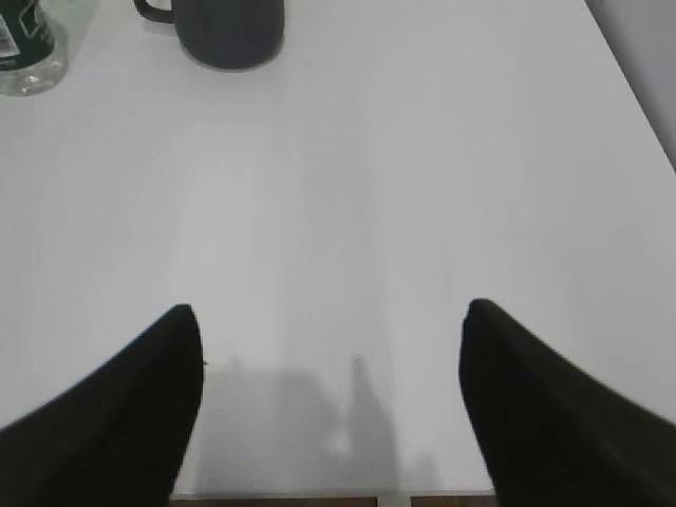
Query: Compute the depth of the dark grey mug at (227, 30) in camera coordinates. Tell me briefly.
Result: About 38.2 cm.
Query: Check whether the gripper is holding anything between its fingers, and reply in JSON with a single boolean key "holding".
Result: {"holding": false}
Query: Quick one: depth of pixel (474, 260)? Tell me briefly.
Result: Somewhere near 33.2 cm.
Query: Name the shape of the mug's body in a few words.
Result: Roughly cylindrical, with a rounded base
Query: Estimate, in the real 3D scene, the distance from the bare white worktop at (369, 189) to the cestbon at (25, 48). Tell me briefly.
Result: Roughly 25.7 cm.
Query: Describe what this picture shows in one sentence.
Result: Two dark gripper fingers reach over a mostly empty white table, with a dark mug and the base of a clear bottle with a green label at the far edge of the view.
